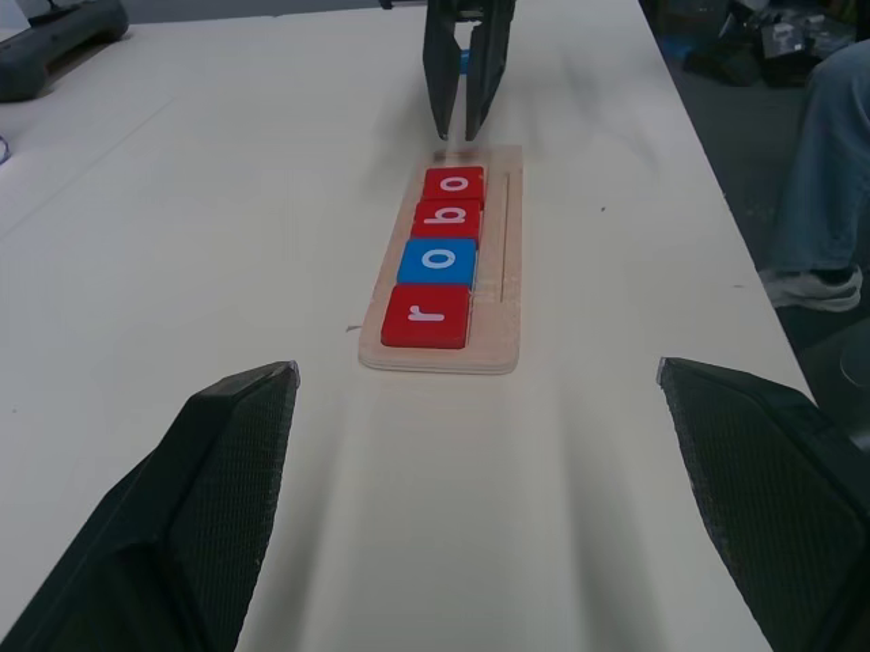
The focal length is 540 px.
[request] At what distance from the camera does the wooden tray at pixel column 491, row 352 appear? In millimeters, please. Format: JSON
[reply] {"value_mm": 193}
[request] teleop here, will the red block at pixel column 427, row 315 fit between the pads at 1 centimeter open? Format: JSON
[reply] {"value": false}
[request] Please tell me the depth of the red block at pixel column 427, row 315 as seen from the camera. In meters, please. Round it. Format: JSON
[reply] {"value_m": 0.20}
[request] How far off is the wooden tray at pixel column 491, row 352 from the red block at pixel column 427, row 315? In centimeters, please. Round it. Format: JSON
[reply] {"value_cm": 3}
